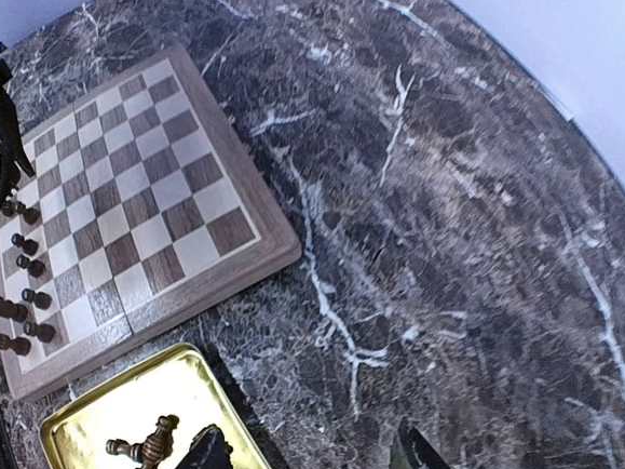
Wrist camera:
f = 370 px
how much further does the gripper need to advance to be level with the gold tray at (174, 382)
134 mm
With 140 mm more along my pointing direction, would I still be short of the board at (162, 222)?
yes
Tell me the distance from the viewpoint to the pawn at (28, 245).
268 mm
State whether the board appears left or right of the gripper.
left
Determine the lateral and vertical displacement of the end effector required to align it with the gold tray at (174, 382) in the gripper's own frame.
left 106 mm and down 113 mm
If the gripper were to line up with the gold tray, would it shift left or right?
left
